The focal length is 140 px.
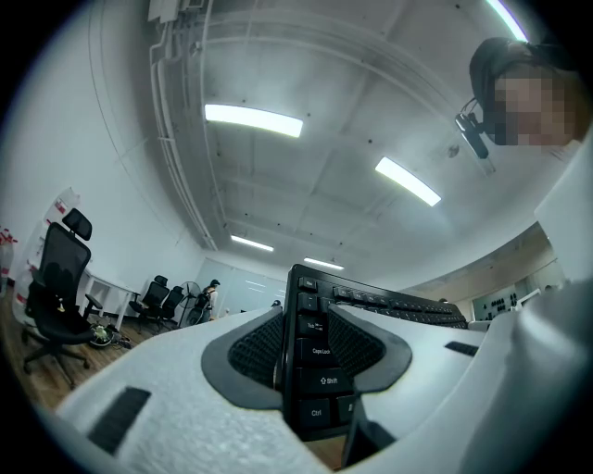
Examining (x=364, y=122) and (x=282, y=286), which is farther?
(x=282, y=286)

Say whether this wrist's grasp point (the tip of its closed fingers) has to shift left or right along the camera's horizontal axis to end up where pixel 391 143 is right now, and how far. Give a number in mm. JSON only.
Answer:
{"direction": "right", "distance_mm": 1461}

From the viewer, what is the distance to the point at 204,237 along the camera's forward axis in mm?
3616

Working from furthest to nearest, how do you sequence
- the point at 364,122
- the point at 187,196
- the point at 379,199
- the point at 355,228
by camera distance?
the point at 355,228 > the point at 379,199 > the point at 187,196 > the point at 364,122

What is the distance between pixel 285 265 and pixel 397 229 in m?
3.670

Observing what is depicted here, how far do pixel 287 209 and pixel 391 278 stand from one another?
344.4cm

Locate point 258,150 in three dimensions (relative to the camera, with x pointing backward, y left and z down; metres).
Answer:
(-2.375, 0.781, -1.641)

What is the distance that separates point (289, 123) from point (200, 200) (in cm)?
311.1

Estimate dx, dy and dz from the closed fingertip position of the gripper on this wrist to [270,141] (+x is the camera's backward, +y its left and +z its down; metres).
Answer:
(-2.083, 0.540, -1.753)

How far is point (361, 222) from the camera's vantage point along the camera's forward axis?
3.350 m

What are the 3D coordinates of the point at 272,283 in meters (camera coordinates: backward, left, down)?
(-4.310, 0.865, 1.526)

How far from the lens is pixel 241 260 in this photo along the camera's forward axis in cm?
443.4

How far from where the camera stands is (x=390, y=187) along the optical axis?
2.494 metres

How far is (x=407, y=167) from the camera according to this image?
2.006 meters

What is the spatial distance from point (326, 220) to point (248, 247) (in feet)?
9.343

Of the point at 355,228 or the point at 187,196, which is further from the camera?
the point at 355,228

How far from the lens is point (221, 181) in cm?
312.0

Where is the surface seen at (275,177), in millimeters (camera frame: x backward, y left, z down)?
(-2868, 523, -1276)

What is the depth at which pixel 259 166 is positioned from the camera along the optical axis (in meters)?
2.673

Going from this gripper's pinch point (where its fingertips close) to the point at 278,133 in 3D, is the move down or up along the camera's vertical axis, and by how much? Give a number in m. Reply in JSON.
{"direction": "up", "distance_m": 1.800}

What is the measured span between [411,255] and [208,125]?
210.32 inches

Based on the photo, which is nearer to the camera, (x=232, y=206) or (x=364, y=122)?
(x=364, y=122)

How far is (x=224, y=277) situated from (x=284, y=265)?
2015 millimetres

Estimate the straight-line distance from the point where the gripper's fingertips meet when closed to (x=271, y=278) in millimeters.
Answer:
4582

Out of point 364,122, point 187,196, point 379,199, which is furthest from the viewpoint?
point 379,199

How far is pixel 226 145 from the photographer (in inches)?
92.72

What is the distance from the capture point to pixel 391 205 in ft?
9.307
